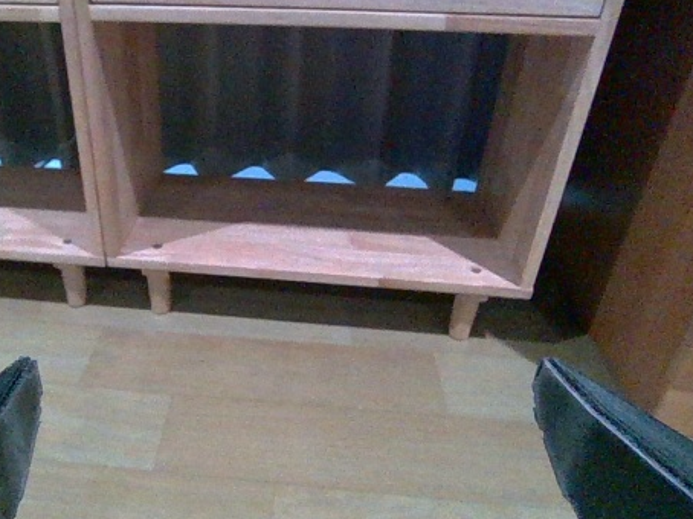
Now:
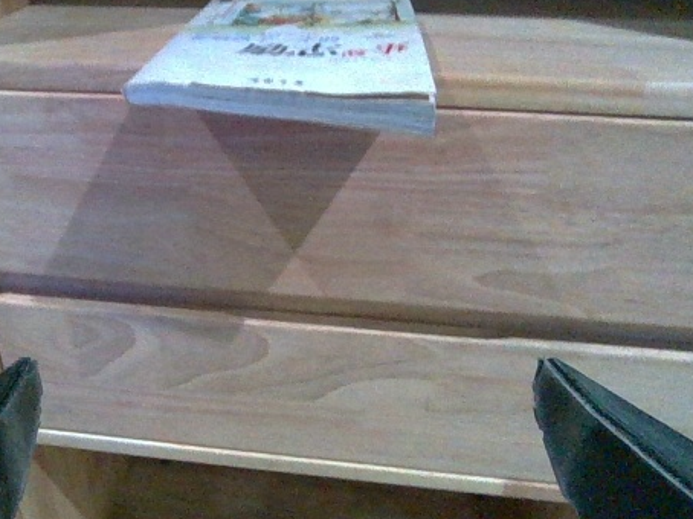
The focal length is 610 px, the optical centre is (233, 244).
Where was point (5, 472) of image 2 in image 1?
on the gripper
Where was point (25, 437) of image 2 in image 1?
on the gripper
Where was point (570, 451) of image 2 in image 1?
on the gripper
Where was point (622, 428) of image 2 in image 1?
on the gripper
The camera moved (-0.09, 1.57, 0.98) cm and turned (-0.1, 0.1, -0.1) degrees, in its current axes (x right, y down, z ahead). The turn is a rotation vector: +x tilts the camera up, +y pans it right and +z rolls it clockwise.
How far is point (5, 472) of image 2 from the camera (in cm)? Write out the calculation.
Match in image 1: it moves with the camera, so can't triangulate
Depth ≈ 8.7 cm
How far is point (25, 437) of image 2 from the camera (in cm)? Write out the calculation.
Match in image 1: it moves with the camera, so can't triangulate
Depth ≈ 9.4 cm
